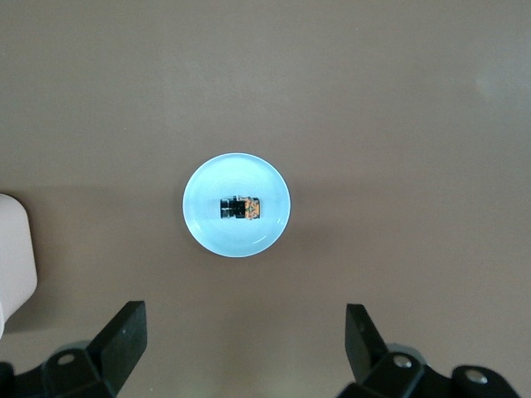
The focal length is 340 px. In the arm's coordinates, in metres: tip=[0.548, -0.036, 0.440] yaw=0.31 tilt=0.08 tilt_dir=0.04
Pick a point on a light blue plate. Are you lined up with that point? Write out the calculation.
Light blue plate: at (235, 173)
Going straight down, the gripper lands at: (243, 188)
Gap right in the image ~ -0.014 m
Gap up in the image ~ 0.026 m
Image right, in the arm's axes = (cos(yaw), sin(yaw)) = (cos(0.31), sin(0.31)) = (0.952, 0.305)
Image up, in the arm's axes = (-sin(yaw), cos(yaw)) = (-0.305, 0.952)
Move = gap right * image right + gap up * image up = -0.014 * (0.952, 0.305) + 0.026 * (-0.305, 0.952) = (-0.021, 0.020) m
New position = tip + move = (0.548, -0.036) + (-0.021, 0.020) = (0.527, -0.016) m
Length of the move = sqrt((-0.021)**2 + 0.020**2) = 0.029 m
Lined up (within 0.02 m)? 0.029 >= 0.02, so no
